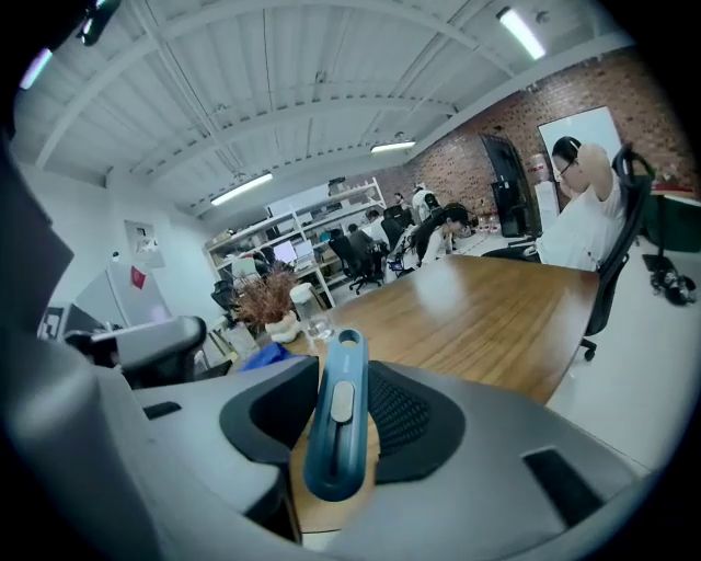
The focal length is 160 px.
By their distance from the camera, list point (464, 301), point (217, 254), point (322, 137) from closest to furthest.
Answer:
point (464, 301), point (322, 137), point (217, 254)

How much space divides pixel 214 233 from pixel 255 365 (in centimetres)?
422.9

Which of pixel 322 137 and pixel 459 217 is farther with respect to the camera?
pixel 322 137

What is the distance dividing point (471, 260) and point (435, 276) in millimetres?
172

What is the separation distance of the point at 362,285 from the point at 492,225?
2773 millimetres

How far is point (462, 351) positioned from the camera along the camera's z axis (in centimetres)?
23.4

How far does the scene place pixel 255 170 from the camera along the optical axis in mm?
2555

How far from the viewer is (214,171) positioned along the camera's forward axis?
194.8 cm

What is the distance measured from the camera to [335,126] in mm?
2195

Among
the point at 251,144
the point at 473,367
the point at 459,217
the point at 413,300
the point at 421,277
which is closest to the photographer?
the point at 473,367

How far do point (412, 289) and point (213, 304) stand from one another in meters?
3.205

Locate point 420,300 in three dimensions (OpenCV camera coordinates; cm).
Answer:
(20.5, 6.4, 44.5)

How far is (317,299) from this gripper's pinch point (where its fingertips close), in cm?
33.2

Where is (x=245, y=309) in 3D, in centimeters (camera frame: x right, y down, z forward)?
(-28.4, 8.7, 41.3)

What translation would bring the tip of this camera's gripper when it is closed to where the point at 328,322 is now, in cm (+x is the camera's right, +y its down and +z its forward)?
(-4.9, 7.1, 34.3)

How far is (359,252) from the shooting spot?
252.6cm

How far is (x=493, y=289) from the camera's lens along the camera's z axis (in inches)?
13.12

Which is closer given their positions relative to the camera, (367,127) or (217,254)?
(367,127)

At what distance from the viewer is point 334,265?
12.270 ft

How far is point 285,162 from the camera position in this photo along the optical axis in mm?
2759

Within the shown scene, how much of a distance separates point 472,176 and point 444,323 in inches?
155.95

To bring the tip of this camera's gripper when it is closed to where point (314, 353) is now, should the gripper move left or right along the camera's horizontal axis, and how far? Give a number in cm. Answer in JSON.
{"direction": "left", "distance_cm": 7.7}

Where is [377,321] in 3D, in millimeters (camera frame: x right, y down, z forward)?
(79, 117, 435)

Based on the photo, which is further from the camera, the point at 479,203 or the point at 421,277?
the point at 479,203

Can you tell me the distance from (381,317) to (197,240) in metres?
3.732

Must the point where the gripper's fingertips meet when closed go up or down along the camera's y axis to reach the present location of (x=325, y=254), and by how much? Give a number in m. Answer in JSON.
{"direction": "up", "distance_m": 0.526}

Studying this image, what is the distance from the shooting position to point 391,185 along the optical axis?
4011 millimetres
